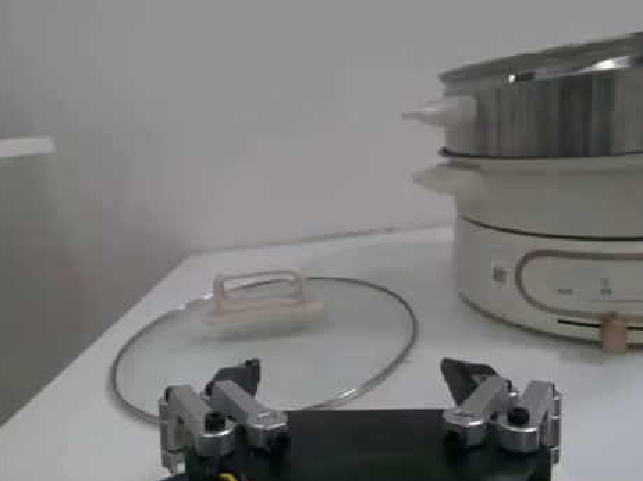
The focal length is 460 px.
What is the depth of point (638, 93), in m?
0.28
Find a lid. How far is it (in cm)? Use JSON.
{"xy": [329, 341], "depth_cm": 42.6}
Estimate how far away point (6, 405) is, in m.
0.93
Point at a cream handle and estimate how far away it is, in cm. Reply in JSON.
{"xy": [458, 181], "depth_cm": 38.9}
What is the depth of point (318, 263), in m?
0.66
